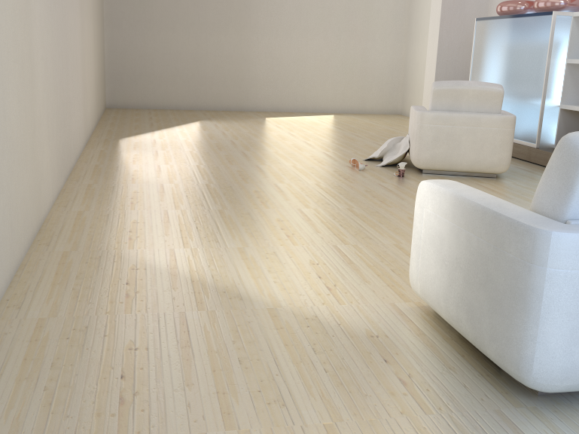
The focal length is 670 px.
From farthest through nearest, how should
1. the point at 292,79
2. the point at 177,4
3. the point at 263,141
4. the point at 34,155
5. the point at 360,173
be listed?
the point at 292,79 > the point at 177,4 > the point at 263,141 > the point at 360,173 > the point at 34,155

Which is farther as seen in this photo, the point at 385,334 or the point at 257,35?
the point at 257,35

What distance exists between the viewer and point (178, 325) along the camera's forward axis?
2.57 metres

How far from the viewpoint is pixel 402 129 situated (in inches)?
396

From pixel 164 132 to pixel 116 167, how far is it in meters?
2.64

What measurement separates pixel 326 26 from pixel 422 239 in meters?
9.92

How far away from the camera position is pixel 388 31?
12.2 m

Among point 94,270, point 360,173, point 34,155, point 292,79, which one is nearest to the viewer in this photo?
point 94,270

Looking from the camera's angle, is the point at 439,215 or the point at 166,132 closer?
the point at 439,215

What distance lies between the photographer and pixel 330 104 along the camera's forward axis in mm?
12335

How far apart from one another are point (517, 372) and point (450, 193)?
0.69 m

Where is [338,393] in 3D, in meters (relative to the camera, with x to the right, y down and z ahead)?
(0.15, 0.56, 2.10)

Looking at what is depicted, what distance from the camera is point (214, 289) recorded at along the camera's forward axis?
297 cm

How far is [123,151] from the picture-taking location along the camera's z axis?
267 inches

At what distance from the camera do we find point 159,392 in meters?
2.06

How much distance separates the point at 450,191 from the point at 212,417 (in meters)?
1.18

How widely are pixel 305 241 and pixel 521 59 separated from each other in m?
4.73

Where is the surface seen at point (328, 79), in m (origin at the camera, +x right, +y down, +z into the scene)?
(0.72, -2.51, 12.22)

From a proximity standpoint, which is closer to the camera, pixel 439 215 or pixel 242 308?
pixel 439 215

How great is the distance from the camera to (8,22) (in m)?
2.99

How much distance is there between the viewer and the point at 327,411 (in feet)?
6.53

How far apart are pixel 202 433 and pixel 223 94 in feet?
34.3

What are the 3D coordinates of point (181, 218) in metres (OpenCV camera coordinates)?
(-0.68, 0.01, 4.21)
